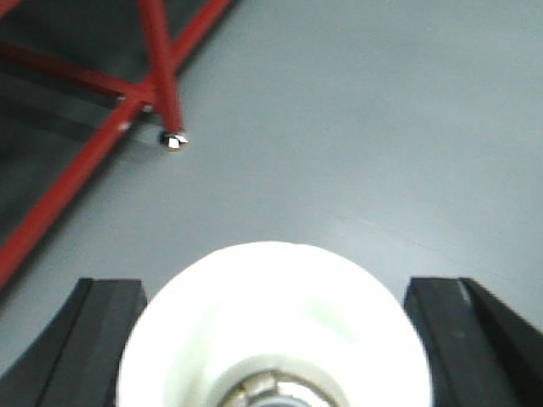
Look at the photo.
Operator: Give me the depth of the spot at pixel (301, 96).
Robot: 1.61m.
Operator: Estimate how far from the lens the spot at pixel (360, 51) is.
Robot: 1.72m.
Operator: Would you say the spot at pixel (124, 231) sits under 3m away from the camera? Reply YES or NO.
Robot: YES.
